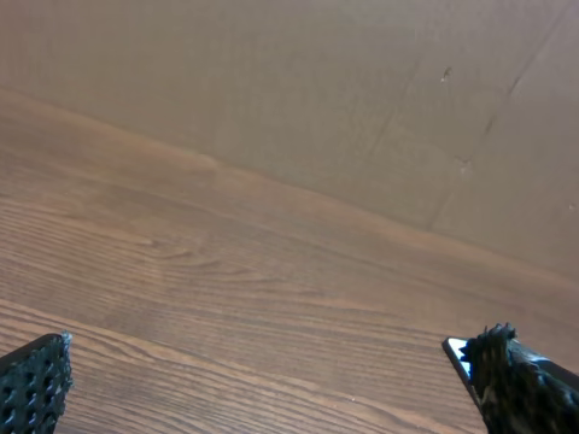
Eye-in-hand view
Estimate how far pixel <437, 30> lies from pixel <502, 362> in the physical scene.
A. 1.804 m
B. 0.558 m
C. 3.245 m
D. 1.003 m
B.
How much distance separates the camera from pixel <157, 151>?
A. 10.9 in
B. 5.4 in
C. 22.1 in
C.
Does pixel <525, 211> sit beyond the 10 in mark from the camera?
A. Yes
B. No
A.
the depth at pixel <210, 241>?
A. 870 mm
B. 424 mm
B.
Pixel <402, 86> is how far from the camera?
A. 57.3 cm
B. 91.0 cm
A.
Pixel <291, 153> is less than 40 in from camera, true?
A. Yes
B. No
A.
